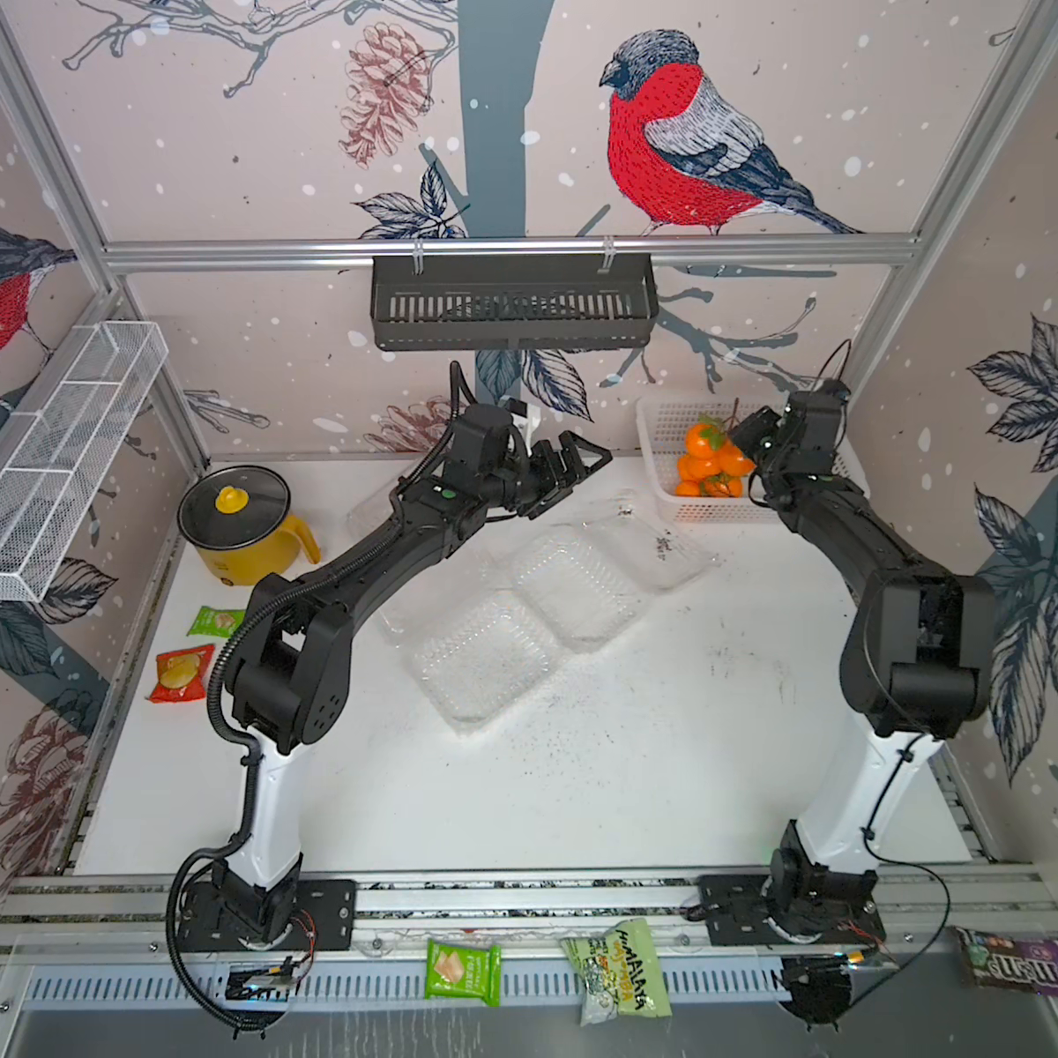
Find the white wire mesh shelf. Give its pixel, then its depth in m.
(5, 556), 0.701 m
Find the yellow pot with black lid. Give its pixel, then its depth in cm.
(242, 528), 105.0 cm
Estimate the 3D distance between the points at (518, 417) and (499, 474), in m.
0.112
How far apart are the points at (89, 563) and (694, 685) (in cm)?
90.7
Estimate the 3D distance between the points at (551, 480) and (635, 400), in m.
0.484
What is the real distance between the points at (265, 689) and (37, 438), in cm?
48.7
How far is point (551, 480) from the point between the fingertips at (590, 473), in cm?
10.8
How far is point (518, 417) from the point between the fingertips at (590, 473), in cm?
12.4
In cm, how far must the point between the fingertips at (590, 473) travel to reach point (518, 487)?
13.7
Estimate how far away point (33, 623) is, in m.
0.829
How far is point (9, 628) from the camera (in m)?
0.784
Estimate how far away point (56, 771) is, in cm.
86.3
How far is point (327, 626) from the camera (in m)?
0.519
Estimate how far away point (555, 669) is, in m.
0.947
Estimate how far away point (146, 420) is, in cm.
113.9
